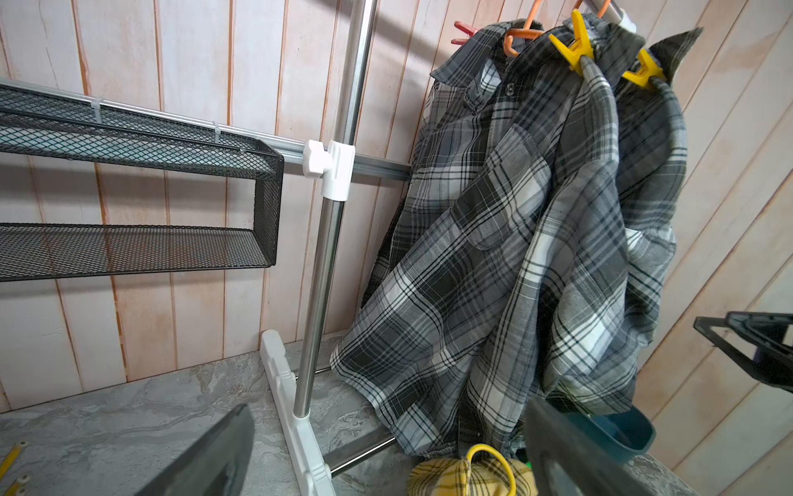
Tell me the along-axis distance from the gripper's tips to the yellow clothespin seen at (579,48). A rough figure will do.
~9 inches
Aligning with the yellow clothespin seen at (579,48). Lateral correction? Vertical correction? A rough figure will do.
right 7 inches / up 5 inches
